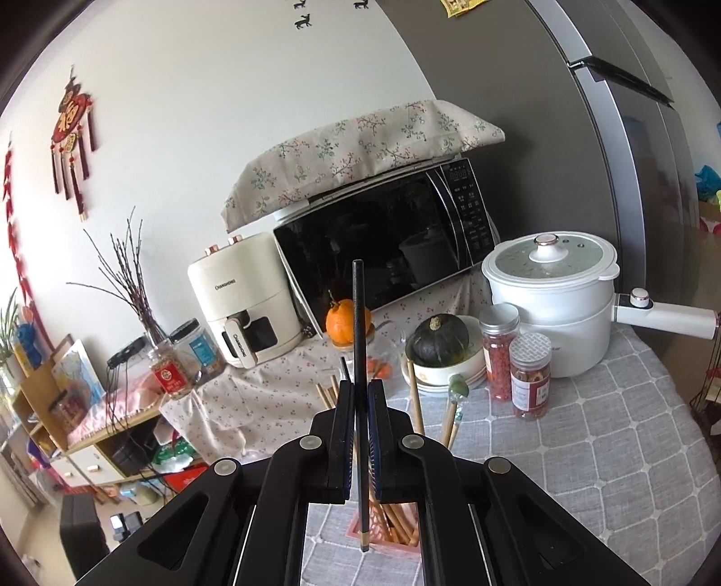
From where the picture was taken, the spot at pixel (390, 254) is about 0.56 m away.
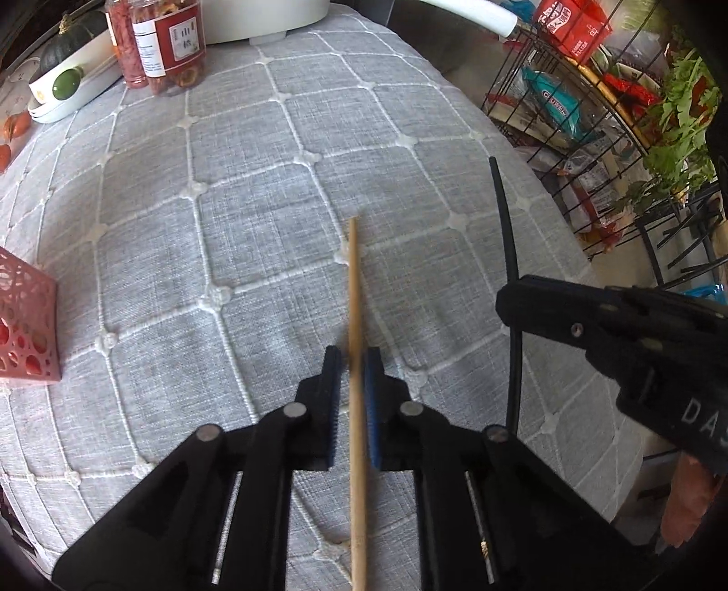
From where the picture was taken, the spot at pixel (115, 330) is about 0.11 m away.
